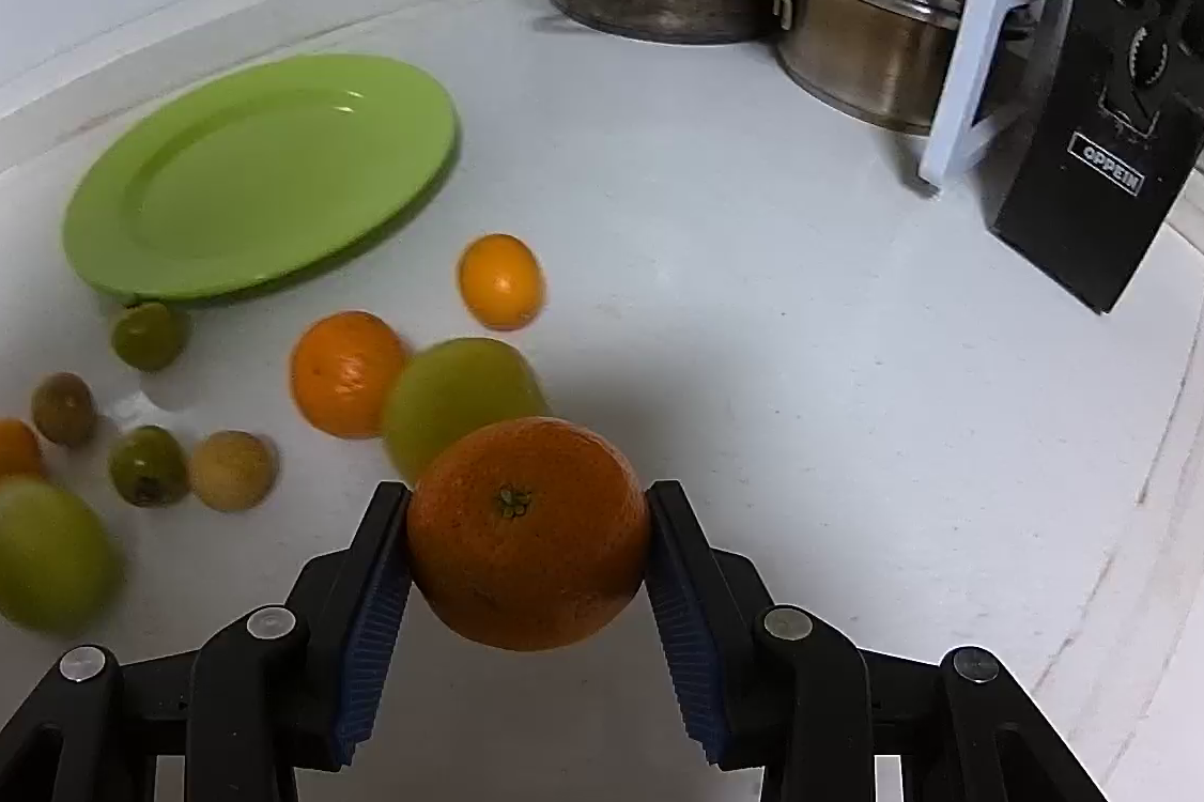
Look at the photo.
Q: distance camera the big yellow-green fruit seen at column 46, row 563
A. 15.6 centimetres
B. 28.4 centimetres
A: A.
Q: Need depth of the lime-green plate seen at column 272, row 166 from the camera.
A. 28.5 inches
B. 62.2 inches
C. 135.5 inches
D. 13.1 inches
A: D.
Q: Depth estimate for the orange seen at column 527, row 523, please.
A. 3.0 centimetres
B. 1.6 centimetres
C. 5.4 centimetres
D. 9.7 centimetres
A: D.
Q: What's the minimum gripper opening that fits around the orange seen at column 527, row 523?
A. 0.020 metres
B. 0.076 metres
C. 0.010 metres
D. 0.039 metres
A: D.
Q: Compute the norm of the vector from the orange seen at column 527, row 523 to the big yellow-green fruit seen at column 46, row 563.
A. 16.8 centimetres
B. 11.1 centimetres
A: A.
